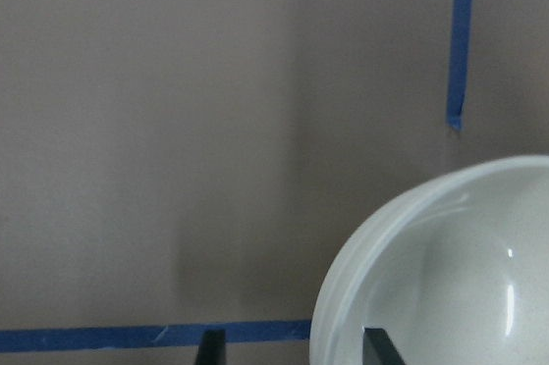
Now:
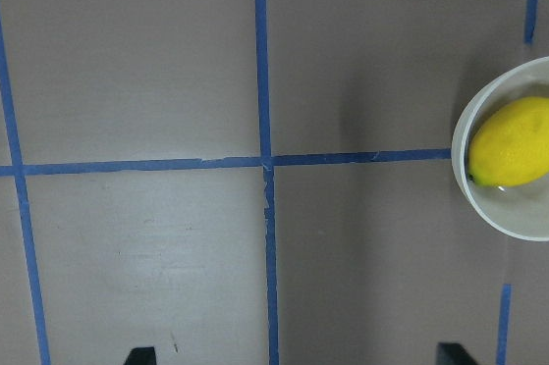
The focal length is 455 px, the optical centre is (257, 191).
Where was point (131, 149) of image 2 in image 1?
out of view
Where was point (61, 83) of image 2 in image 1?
out of view
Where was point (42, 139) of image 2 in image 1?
out of view
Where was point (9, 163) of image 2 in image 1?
out of view
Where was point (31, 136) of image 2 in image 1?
out of view
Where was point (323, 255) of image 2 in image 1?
out of view
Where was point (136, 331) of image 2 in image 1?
out of view
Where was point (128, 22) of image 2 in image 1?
out of view
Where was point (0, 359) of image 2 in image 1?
out of view
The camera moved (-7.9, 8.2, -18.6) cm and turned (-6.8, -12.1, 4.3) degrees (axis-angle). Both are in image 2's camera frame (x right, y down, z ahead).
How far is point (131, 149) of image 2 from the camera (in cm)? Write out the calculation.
In image 1: out of view, so can't triangulate
Depth ≈ 43.5 cm
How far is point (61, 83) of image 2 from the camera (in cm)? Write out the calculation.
In image 1: out of view, so can't triangulate
Depth ≈ 42.2 cm
